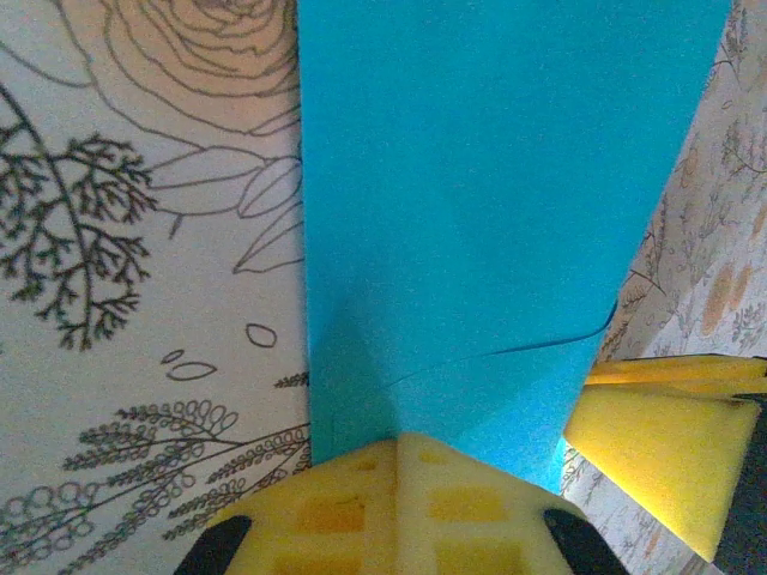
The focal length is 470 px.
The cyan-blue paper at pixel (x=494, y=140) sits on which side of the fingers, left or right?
right

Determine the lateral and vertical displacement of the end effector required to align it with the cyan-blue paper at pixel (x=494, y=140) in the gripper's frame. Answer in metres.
right by 0.018 metres, up by 0.059 metres

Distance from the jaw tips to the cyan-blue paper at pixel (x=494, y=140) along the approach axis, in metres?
approx. 0.021 metres

